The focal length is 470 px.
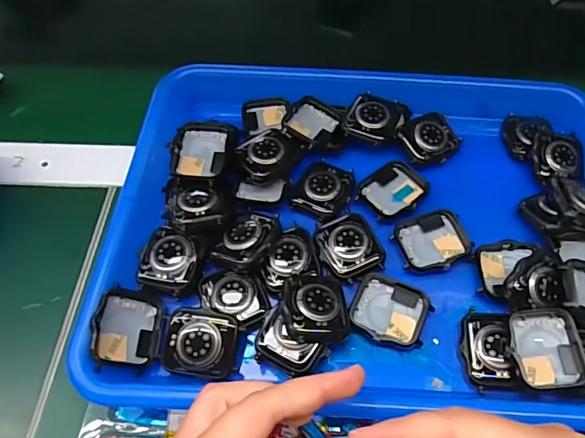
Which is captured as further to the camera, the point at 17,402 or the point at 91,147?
the point at 91,147

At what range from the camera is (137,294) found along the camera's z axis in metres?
0.283

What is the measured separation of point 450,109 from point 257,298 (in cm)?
23.4

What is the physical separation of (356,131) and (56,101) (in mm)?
317

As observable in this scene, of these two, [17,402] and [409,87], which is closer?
[17,402]

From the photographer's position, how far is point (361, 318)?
272mm

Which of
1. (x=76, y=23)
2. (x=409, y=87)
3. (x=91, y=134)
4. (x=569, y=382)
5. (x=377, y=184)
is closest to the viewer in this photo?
(x=569, y=382)

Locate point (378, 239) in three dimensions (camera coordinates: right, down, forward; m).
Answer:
(0.056, 0.013, 0.297)

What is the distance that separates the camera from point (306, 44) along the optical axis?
1.218m

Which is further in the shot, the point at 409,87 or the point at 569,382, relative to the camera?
the point at 409,87

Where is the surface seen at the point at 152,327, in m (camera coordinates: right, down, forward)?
(-0.081, 0.064, 0.283)

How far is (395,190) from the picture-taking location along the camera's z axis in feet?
1.045

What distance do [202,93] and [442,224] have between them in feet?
0.668

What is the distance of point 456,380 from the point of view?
0.829 ft

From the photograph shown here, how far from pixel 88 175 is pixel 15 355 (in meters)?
0.164

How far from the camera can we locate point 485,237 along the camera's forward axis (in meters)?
0.289

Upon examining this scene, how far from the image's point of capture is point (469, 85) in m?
0.376

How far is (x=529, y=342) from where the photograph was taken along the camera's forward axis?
0.250 m

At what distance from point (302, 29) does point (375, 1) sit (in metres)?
0.221

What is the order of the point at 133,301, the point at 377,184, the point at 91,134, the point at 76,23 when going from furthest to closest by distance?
the point at 76,23, the point at 91,134, the point at 377,184, the point at 133,301

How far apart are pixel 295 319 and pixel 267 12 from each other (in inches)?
43.78

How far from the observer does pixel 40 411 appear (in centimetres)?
28.3

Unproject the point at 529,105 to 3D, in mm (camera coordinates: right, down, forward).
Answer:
(185, -89, 352)
